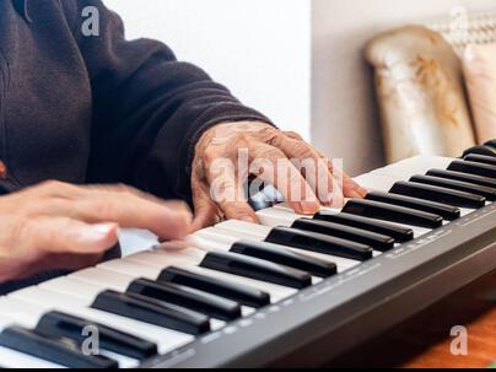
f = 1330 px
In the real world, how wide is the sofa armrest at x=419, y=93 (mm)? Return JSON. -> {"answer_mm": 195}
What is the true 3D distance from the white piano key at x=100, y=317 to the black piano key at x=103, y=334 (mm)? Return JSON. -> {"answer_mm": 46}
